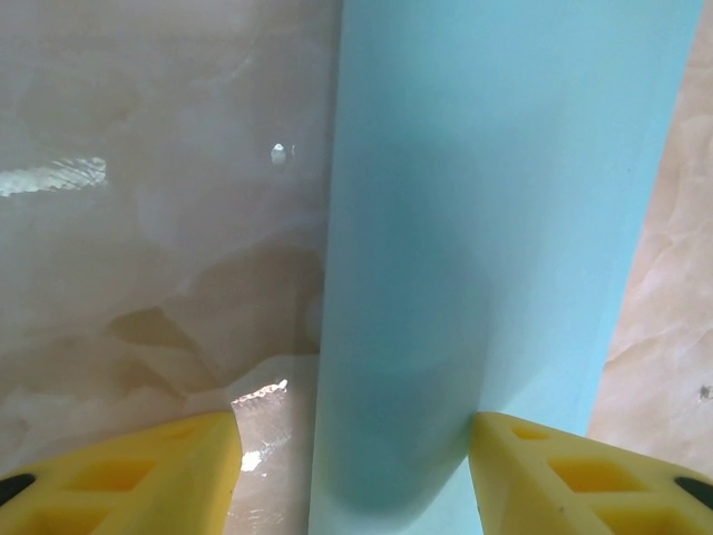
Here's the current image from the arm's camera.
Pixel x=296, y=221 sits 82 mm from the camera.
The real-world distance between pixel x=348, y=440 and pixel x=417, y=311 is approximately 34 mm.
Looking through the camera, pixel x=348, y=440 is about 99 mm away.
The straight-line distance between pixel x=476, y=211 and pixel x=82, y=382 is 81 mm.
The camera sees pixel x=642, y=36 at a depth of 94 mm.
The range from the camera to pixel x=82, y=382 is 78 mm.
